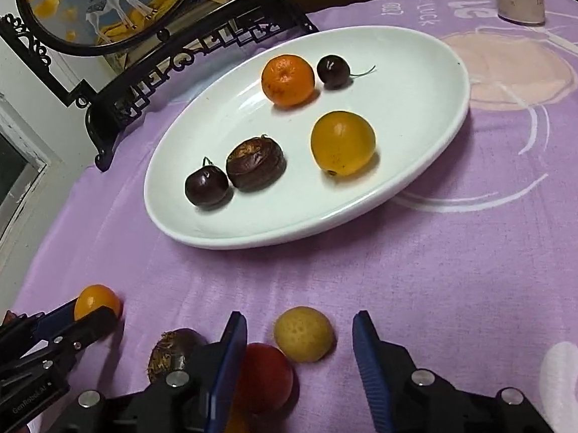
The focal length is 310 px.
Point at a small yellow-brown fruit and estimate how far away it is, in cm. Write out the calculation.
Pixel: (304, 331)
Edge pixels: (283, 313), (325, 354)
Size in pixels = sqrt((325 - 283)^2 + (354 - 313)^2) = 59 px
Actual size ≈ 2.5 cm
Distance = focal length * actual size / size in pixels = 310 * 2.5 / 59 = 13.1 cm
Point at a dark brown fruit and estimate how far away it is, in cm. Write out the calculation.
Pixel: (256, 162)
Edge pixels: (228, 177), (281, 150)
Size in pixels = sqrt((281 - 228)^2 + (177 - 150)^2) = 59 px
Actual size ≈ 3.8 cm
Distance = focal length * actual size / size in pixels = 310 * 3.8 / 59 = 20.0 cm
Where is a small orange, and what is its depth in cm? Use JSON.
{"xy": [286, 78], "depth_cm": 22.1}
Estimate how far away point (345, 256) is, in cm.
15.7
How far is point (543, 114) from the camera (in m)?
0.148
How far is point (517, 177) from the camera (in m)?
0.137
